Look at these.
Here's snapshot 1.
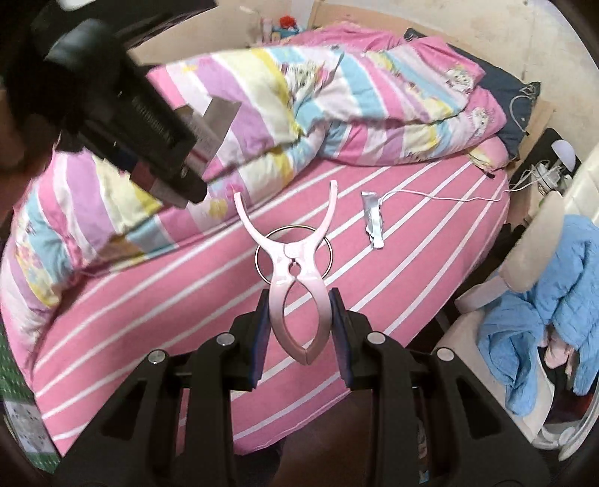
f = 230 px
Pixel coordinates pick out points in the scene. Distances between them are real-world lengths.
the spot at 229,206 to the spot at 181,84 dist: 28 cm
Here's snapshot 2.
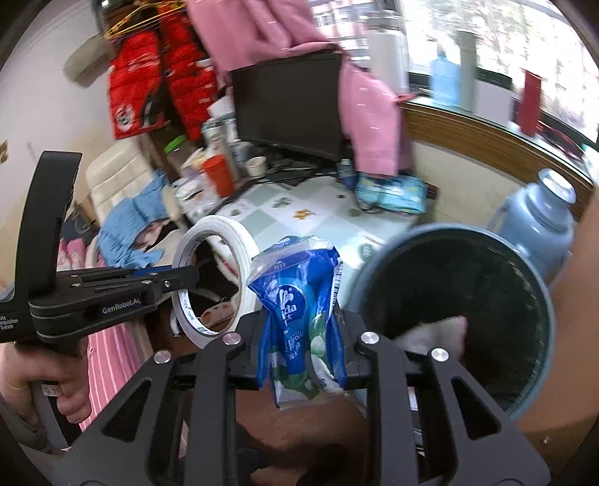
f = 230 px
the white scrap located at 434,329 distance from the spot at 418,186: 34 cm
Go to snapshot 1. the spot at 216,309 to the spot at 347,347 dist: 32 cm
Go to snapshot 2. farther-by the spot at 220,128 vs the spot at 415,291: 50 cm
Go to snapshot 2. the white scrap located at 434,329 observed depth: 34 cm
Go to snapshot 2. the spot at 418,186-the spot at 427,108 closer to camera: The spot at 427,108
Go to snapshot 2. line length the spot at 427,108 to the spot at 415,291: 41 cm
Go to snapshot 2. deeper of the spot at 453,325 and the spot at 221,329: The spot at 221,329
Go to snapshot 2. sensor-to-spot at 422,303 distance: 35 cm
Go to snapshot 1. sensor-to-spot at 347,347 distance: 8 cm
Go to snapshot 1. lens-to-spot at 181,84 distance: 33 cm
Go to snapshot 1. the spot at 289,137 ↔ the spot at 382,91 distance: 24 cm
